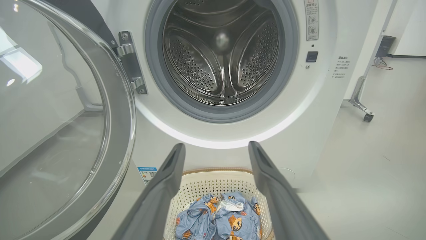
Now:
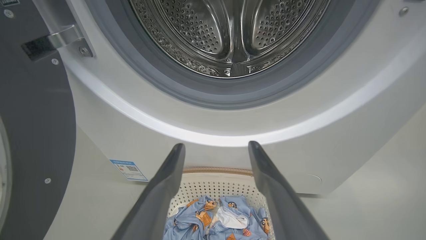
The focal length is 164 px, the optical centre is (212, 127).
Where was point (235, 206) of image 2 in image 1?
[233, 198]
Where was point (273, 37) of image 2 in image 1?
[252, 78]
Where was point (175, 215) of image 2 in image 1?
[188, 208]
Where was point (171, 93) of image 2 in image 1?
[190, 114]
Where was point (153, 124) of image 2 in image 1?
[176, 135]
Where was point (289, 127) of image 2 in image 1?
[263, 133]
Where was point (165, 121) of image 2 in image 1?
[184, 133]
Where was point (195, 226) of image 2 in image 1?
[204, 211]
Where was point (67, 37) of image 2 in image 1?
[137, 83]
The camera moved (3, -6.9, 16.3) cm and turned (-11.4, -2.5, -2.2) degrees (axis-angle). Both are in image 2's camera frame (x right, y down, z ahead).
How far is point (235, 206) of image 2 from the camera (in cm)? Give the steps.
Same point in image 1: (233, 198)
Lens distortion: small
With the camera's turn undone = (233, 198) rotated by (11.4, 2.5, 2.2) degrees = (237, 163)
Parallax in y = 163 - 206 = -43 px
Pixels from centre = 163 - 127 = 36 px
Depth = (focal length · move down - pixels from centre · move ahead) / parallax = (164 · (-6.9) - 36 · 16.3) / (-43) = (-1131.6 - 586.8) / (-43) = -1718.4 / (-43) = 40.0 cm
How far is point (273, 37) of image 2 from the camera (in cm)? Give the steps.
Same point in image 1: (252, 78)
Lens distortion: small
With the camera's turn undone = (252, 78) rotated by (11.4, 2.5, 2.2) degrees = (266, 41)
Parallax in x = 266 - 273 = -7 px, too small to triangulate
Depth ≈ 46.1 cm
